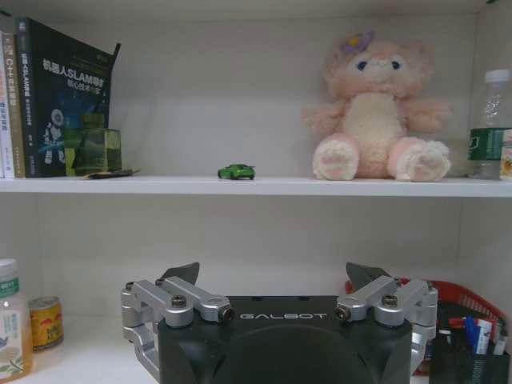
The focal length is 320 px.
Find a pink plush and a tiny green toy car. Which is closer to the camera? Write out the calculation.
Pink plush: pixel (376, 79), depth: about 54.0 cm
Tiny green toy car: pixel (235, 171), depth: about 49.1 cm
Compare the depths: 49.1 < 54.0
Closer: tiny green toy car
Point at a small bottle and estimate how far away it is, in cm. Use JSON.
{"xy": [14, 315], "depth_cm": 52.5}
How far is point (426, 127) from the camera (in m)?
0.533
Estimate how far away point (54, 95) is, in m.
0.551
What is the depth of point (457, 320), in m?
0.511
